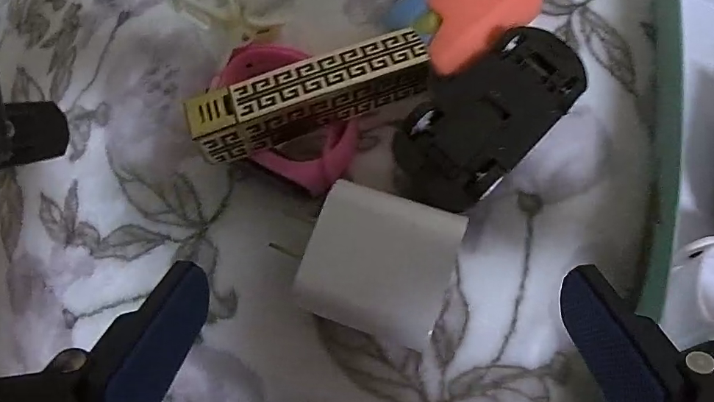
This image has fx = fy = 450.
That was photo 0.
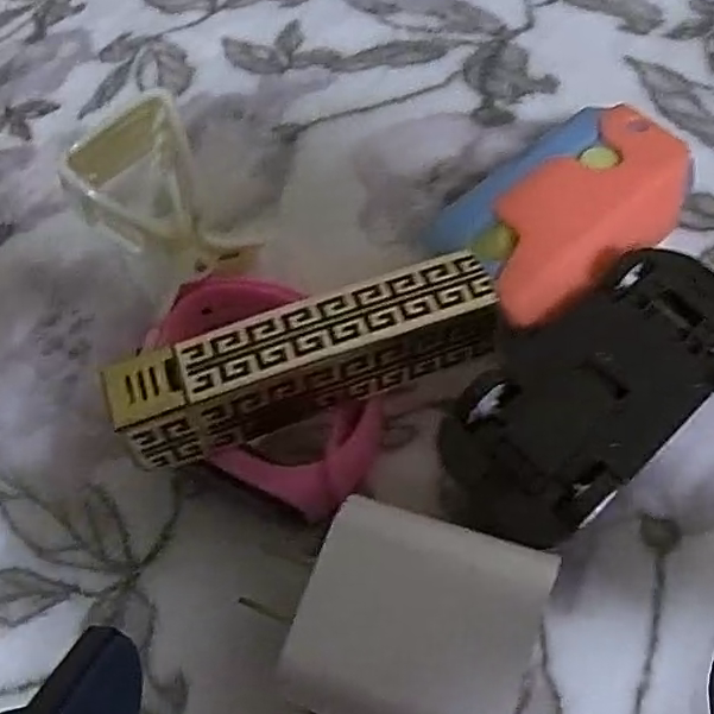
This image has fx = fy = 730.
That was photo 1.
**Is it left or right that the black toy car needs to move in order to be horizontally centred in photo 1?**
Left

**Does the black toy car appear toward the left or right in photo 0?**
Right

